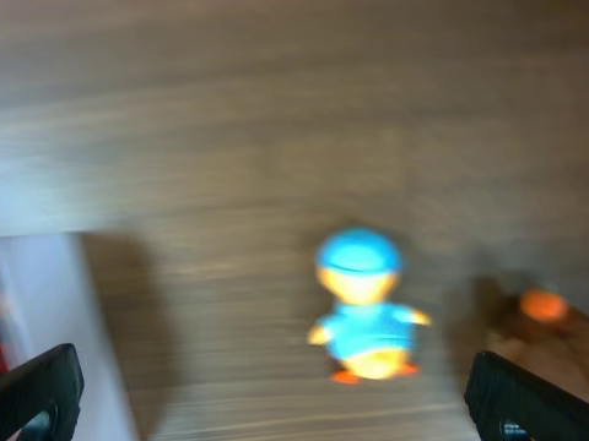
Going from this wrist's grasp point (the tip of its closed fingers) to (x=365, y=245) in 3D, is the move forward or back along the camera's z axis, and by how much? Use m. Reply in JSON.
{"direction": "forward", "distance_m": 0.172}

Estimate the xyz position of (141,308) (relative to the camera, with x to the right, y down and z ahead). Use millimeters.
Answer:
(-119, 69, 306)

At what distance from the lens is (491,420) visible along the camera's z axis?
86 mm

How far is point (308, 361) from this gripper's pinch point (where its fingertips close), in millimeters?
228

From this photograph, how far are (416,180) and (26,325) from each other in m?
0.28

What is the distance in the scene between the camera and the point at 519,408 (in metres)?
0.08

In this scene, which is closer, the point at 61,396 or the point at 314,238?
the point at 61,396

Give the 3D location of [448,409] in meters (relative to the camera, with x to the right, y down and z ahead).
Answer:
(0.120, 0.148, 0.312)

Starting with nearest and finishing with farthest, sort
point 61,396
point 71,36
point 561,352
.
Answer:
point 61,396 → point 561,352 → point 71,36

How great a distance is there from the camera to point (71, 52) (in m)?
0.30

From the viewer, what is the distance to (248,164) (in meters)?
0.31

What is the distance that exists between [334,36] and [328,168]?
0.10 metres

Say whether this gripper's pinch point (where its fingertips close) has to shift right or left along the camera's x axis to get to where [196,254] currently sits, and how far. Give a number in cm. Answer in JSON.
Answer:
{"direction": "left", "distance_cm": 7.2}

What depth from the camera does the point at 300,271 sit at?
0.31 m

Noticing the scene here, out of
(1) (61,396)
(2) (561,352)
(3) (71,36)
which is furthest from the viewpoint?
(3) (71,36)

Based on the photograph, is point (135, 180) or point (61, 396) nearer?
point (61, 396)

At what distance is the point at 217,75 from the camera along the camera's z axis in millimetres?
305

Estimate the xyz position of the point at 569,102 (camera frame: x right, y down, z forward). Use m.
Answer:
(0.212, -0.091, 0.311)

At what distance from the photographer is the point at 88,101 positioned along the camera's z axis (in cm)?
30.4

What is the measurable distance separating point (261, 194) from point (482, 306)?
0.629 ft

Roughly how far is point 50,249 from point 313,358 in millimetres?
215

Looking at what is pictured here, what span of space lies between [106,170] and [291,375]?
215 millimetres

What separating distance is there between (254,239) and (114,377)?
0.510ft

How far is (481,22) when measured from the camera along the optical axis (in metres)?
0.31

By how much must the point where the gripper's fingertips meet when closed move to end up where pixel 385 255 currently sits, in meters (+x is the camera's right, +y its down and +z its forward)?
(0.064, -0.011, 0.173)

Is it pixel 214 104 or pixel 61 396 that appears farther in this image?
pixel 214 104

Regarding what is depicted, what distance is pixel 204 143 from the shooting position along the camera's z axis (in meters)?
0.31
